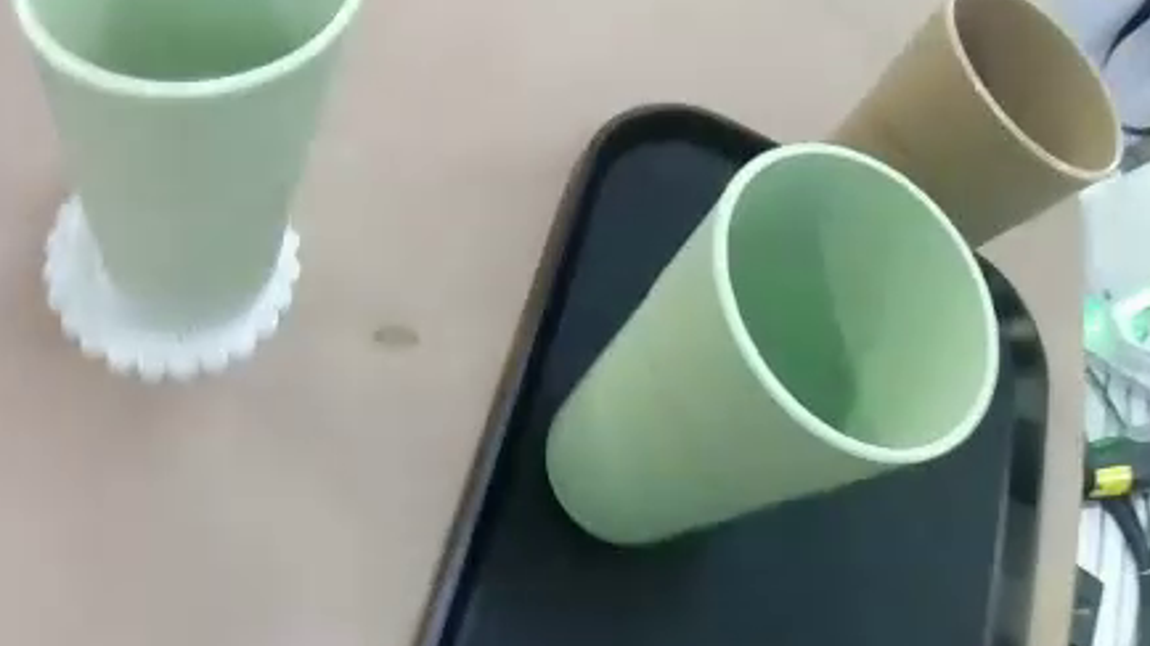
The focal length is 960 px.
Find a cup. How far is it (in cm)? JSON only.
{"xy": [809, 350], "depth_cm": 30.2}
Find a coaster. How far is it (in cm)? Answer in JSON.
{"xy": [88, 305], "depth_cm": 31.5}
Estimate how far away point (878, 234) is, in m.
0.26
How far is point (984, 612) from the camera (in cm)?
41.0
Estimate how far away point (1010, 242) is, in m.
0.49
